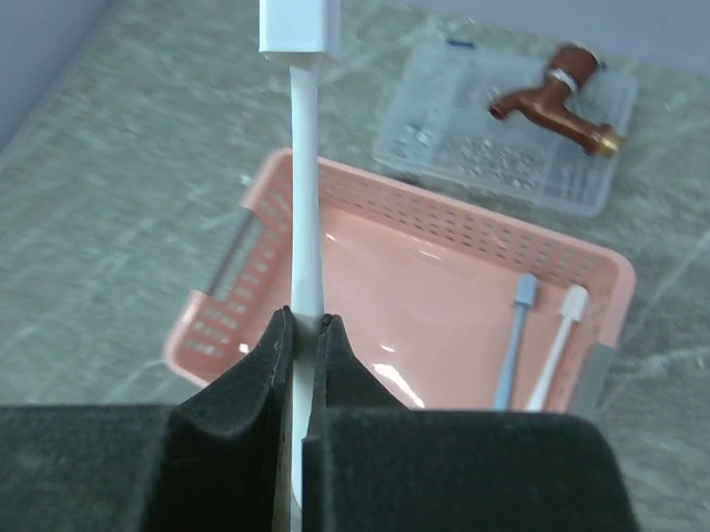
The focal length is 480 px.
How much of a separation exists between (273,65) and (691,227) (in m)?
0.454

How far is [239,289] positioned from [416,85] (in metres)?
0.260

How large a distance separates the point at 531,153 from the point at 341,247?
0.621 feet

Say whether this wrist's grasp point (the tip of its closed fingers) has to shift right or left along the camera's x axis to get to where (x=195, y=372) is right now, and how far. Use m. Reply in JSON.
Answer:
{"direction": "left", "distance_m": 0.113}

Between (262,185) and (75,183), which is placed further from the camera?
(75,183)

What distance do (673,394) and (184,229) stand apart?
46.7cm

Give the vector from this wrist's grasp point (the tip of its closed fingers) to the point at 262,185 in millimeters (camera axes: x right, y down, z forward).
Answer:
(-66, -87, 260)

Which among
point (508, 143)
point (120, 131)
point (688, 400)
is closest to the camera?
point (688, 400)

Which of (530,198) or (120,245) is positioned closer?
(530,198)

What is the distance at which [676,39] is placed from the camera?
0.440m

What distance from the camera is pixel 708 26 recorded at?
1.369 ft

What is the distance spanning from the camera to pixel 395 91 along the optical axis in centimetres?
51.7

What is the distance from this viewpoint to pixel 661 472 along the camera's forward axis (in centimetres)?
36.3

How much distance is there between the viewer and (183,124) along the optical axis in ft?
1.830

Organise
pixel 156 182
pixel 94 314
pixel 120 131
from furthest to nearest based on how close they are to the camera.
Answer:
pixel 120 131
pixel 156 182
pixel 94 314

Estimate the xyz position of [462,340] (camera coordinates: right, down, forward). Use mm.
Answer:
(91, 64, 417)

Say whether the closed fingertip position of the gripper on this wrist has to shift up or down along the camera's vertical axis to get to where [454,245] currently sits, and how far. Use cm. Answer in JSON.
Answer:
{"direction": "up", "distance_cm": 3.6}

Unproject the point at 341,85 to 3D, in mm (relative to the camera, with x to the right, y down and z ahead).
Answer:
(-16, -201, 534)

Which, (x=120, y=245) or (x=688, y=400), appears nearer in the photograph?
(x=688, y=400)

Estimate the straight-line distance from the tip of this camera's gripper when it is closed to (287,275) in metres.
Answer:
0.323

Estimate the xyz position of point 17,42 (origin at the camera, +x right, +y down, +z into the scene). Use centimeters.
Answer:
(-44.5, -29.4, 60.2)

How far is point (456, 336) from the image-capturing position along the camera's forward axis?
41.8 centimetres

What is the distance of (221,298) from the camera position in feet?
1.430

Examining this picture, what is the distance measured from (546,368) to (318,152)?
0.303m

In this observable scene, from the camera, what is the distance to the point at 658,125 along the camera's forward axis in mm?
451

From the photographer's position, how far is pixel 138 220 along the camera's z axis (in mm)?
525

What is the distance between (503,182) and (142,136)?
417 millimetres
